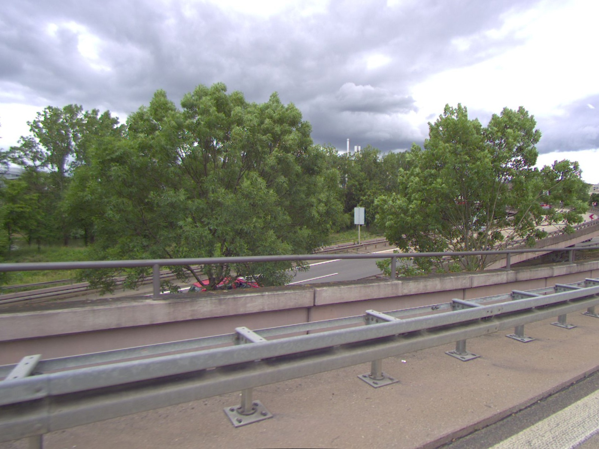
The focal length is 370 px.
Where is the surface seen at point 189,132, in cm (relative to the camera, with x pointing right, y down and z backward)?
(-271, -219, -914)

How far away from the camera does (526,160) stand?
43.7 feet

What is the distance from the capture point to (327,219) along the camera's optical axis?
11.4 m

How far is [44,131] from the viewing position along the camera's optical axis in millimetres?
54848

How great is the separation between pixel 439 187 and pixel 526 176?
14.1ft

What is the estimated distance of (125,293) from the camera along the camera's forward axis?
21.1 meters

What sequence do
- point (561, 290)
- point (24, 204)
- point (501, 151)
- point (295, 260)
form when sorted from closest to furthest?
1. point (561, 290)
2. point (295, 260)
3. point (501, 151)
4. point (24, 204)

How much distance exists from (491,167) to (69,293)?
21973 mm

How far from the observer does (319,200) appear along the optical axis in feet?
33.6

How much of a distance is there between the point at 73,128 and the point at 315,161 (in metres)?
60.7

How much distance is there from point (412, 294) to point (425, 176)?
907cm

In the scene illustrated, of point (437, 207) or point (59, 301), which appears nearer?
point (437, 207)

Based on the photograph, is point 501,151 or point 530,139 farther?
point 530,139

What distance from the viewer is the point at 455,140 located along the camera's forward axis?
12.0 metres

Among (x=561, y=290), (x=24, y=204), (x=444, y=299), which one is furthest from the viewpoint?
(x=24, y=204)

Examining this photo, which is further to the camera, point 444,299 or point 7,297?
point 7,297

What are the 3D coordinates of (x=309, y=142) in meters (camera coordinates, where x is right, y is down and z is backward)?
(0.31, -2.28, -10.72)

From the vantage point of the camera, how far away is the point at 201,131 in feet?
29.0

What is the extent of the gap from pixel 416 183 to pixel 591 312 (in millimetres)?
6731

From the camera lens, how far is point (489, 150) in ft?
40.9

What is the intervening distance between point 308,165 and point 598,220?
43912 millimetres

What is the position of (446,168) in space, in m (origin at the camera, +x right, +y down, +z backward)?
(4.79, -1.77, -12.03)

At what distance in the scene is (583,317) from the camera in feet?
19.3
